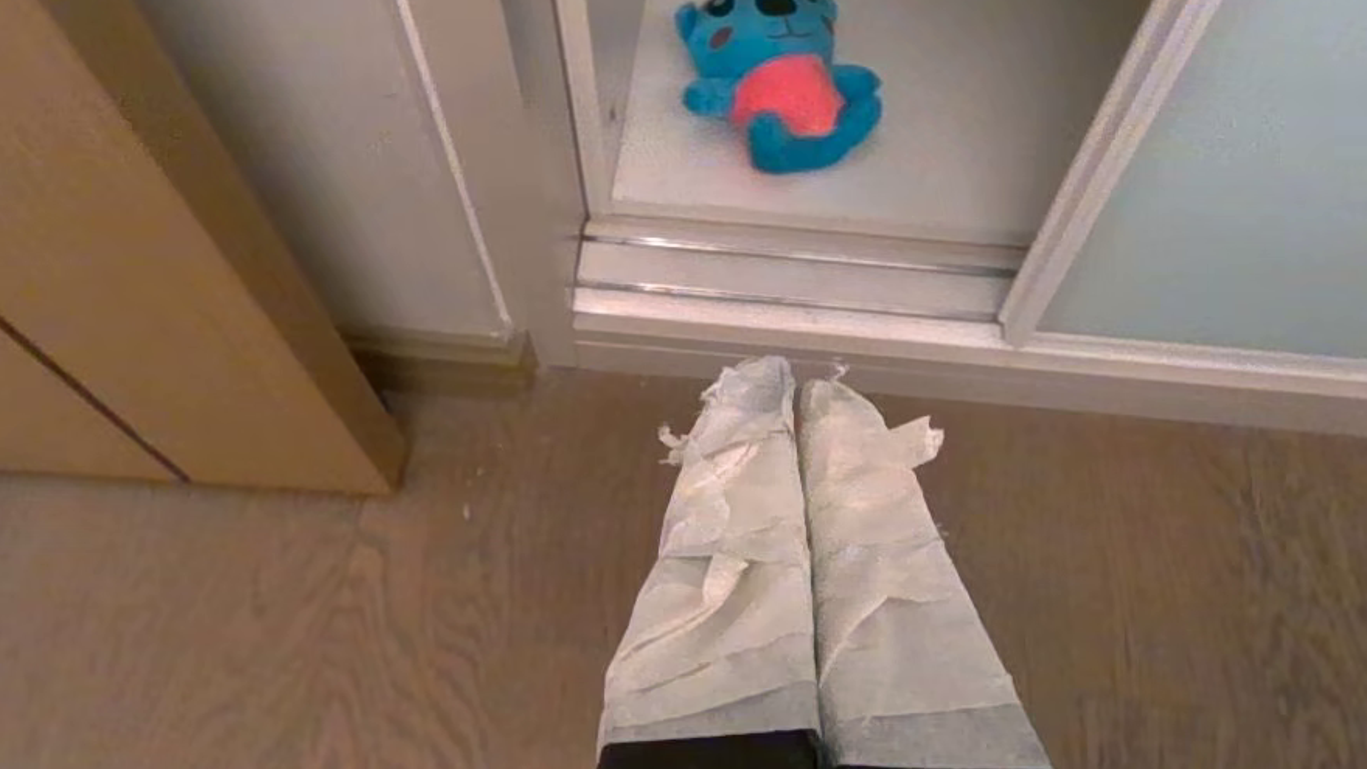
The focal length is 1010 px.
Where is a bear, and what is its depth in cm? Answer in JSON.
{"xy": [783, 70], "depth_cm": 75.5}
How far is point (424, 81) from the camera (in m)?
0.538
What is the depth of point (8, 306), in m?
0.542
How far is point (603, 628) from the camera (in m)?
0.738
